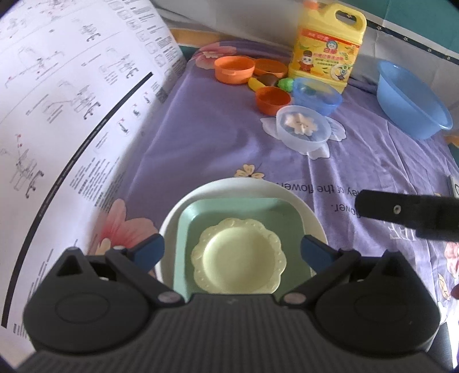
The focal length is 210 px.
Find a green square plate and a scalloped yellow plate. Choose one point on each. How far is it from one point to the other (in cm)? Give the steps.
Green square plate: at (229, 211), depth ≈ 25.0 cm
Scalloped yellow plate: at (239, 260), depth ≈ 21.7 cm
Difference in the image plane ≈ 5.0 cm
Depth difference = 25.0 − 21.7 = 3.3 cm
Distance = √(difference in the image plane² + depth difference²) = √(5.0² + 3.3²) = 6.0 cm
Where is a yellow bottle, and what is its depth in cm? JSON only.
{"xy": [327, 49], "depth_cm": 35.5}
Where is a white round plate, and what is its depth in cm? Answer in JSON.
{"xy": [290, 195], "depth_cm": 25.2}
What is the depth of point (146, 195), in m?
0.27
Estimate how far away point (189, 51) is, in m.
0.55
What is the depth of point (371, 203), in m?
0.12
